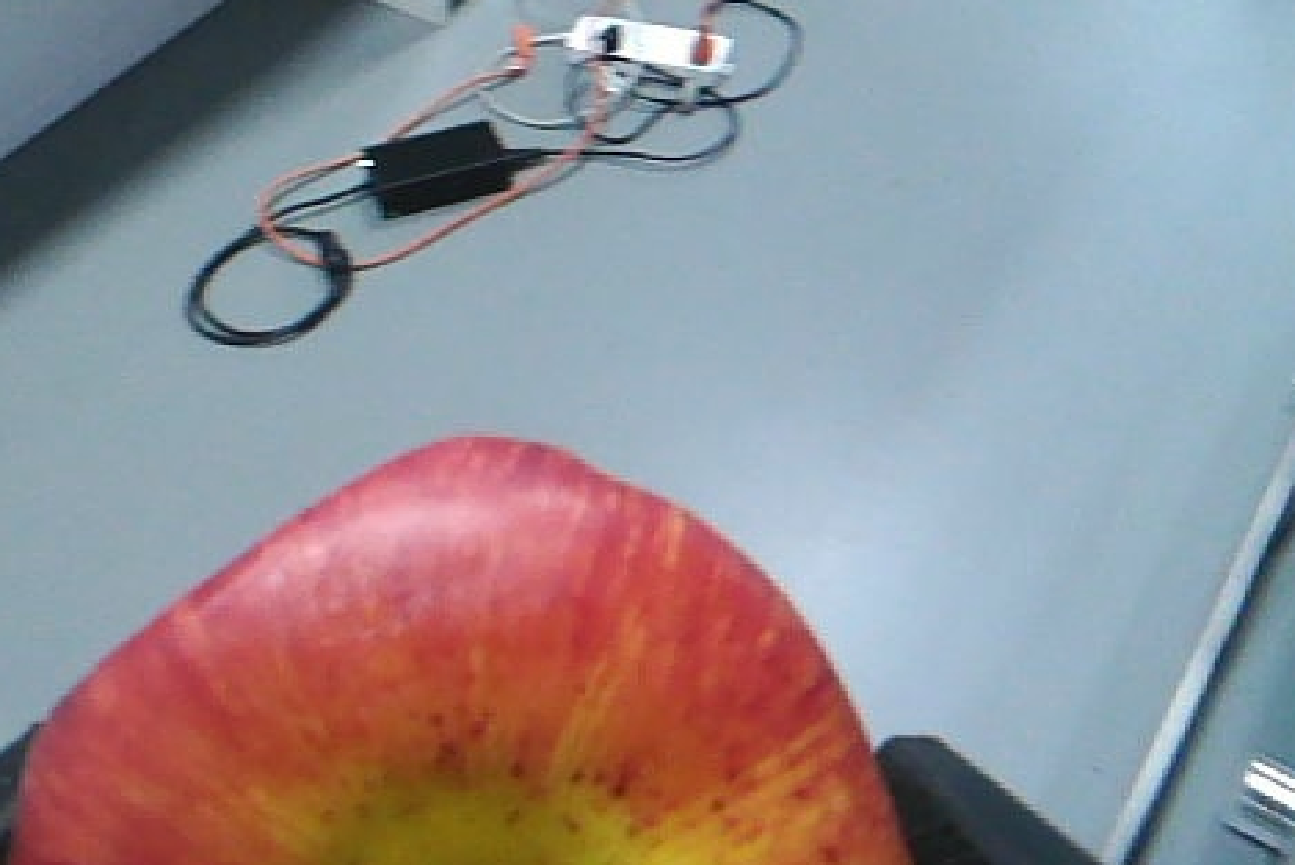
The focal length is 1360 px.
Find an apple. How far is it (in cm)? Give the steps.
Location: (462, 860)
Edge pixels: (20, 815), (893, 815)
Apparent size = 893 - 20 = 873 px
Actual size ≈ 6.1 cm
Depth = focal length * actual size / apparent size = 1360 * 6.1 / 873 = 9.5 cm
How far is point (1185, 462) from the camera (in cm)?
143.3
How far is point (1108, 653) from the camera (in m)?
1.293
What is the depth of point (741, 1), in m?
1.979
